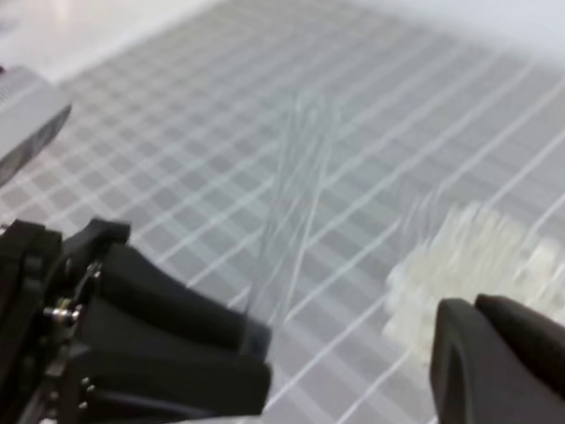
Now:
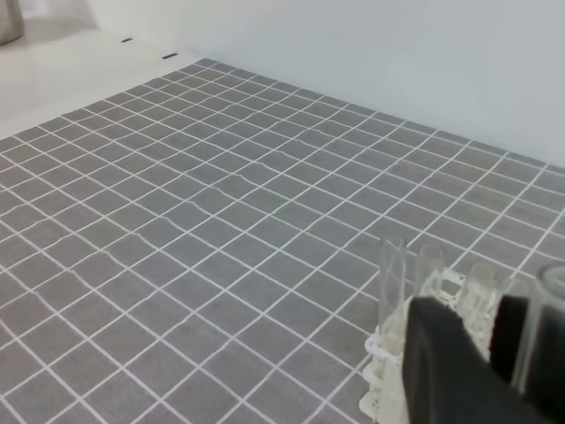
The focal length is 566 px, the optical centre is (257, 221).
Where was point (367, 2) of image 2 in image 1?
out of view
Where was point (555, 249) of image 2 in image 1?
out of view
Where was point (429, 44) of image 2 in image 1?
out of view
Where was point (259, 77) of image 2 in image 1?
out of view
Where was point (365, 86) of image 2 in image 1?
[427, 6]
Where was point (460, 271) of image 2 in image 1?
[497, 201]
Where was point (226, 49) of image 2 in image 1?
out of view
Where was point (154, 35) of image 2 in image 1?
out of view
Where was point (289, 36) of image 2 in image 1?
out of view
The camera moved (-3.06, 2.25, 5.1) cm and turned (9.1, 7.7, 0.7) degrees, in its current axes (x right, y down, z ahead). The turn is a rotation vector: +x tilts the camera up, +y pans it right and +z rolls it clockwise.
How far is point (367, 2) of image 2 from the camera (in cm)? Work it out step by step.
In image 1: out of view, so can't triangulate
Depth by eye ~ 74.8 cm
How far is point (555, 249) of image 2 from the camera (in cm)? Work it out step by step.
In image 1: out of view, so can't triangulate
Depth by eye ~ 55.5 cm
